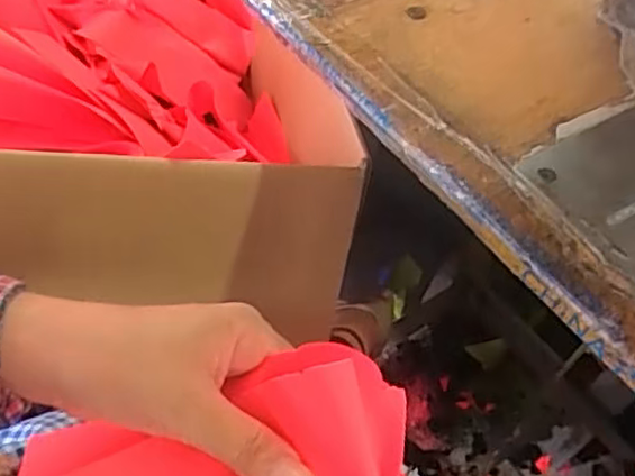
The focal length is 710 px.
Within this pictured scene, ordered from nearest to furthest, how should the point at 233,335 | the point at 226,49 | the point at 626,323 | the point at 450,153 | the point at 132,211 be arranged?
1. the point at 233,335
2. the point at 626,323
3. the point at 450,153
4. the point at 132,211
5. the point at 226,49

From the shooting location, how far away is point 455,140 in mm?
426

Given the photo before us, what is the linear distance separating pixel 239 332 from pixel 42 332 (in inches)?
3.26

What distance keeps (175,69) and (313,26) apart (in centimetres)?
27.9

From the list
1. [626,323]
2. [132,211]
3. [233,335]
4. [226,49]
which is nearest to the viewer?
[233,335]

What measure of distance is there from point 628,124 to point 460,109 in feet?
0.346

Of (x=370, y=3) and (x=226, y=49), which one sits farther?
(x=226, y=49)

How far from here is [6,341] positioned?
11.81 inches

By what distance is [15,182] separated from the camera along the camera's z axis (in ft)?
1.437

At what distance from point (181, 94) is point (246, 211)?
10.66 inches

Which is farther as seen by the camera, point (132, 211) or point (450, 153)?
point (132, 211)

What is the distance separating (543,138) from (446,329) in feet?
2.554

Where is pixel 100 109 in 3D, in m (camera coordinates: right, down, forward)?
(-0.178, -0.106, 0.568)

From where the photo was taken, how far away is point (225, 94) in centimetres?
74.8

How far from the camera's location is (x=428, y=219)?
0.895 meters

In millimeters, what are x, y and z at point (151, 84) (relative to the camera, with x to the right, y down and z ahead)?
(-168, -155, 698)

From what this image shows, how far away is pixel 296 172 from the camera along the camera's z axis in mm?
506

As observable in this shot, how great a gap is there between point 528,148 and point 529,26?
128 mm

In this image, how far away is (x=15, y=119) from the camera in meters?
0.539

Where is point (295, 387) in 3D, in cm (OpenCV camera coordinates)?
(-1.0, 6.2, 30.5)

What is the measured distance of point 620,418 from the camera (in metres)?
0.978

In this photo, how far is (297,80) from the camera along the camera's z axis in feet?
2.620

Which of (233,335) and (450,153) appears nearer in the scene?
(233,335)
